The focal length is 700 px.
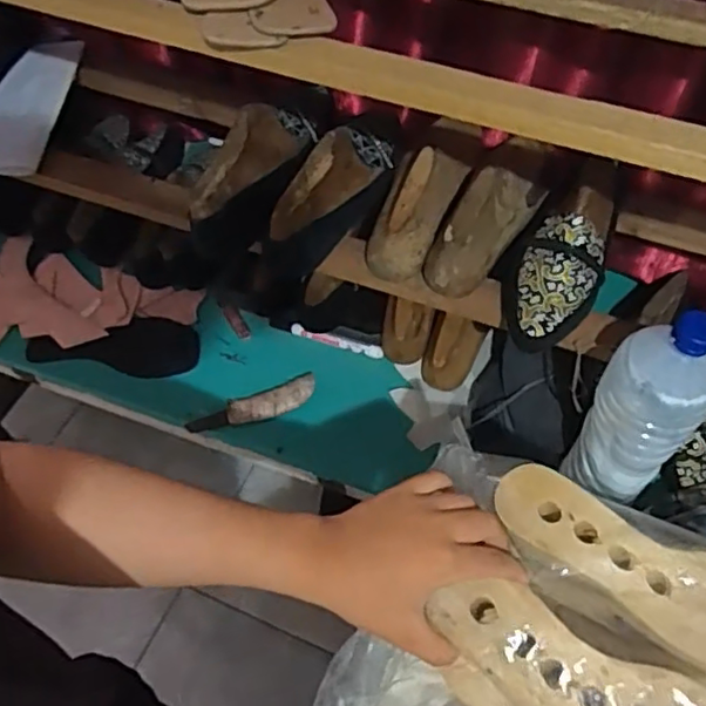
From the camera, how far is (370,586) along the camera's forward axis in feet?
1.37

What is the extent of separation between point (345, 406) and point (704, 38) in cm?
52.3

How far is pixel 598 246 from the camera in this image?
0.62 meters

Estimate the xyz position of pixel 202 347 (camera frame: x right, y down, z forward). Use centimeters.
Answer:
(-18.1, -0.7, 87.2)

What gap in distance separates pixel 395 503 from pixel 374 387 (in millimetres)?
392

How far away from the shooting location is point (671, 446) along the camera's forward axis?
578 mm

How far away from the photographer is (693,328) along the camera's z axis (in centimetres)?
50.1

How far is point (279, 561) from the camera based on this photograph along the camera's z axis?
42.1cm

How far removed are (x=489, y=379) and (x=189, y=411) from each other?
1.140 ft

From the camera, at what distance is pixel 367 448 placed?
31.64 inches

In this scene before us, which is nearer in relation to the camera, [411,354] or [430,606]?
[430,606]

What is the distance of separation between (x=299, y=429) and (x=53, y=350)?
0.31 m

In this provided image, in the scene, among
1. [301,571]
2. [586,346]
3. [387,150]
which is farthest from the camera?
[387,150]

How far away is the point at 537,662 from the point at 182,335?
589 millimetres

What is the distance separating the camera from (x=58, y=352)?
0.86m

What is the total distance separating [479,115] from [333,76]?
104 mm

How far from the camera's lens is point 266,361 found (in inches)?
34.12

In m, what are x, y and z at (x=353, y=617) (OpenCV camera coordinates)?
(0.001, 0.155, 0.421)

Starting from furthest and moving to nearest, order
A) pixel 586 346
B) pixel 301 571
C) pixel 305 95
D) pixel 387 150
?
1. pixel 305 95
2. pixel 387 150
3. pixel 586 346
4. pixel 301 571

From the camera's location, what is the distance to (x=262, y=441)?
80.7 cm

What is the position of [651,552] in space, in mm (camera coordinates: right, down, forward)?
(213, 143, 494)

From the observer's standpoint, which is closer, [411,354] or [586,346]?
[586,346]

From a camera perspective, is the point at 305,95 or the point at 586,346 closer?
the point at 586,346
